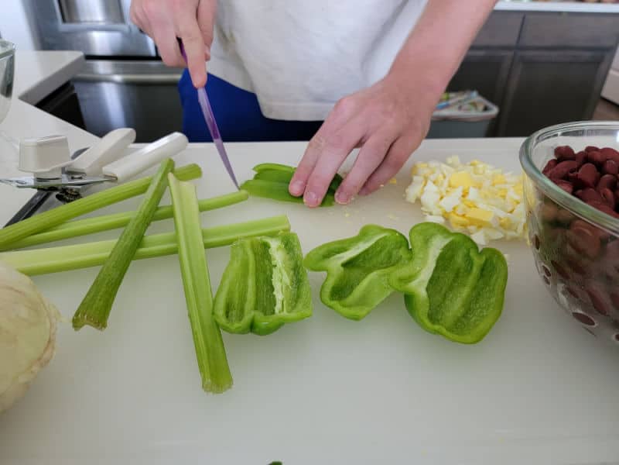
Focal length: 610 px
To fit around the green bell pepper slice at (452, 284), the fingers should spread 8cm.
By my estimate, the chopped celery at (199, 289) is 44cm from the camera.
Measured in 3D, the distance from the green bell pepper slice at (452, 284) to the chopped celery at (199, 289) is 19cm.
The chopped hard boiled egg at (470, 198) is at a depth of 54cm.
